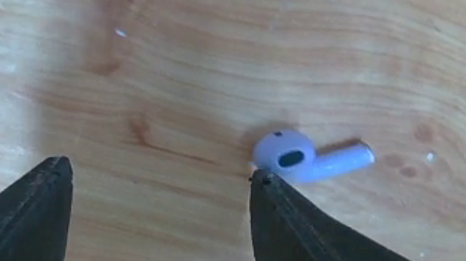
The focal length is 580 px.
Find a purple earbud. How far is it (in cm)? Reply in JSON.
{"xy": [284, 153], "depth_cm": 15.6}
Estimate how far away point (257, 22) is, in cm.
15.4
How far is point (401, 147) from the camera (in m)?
0.160
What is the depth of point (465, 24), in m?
0.156
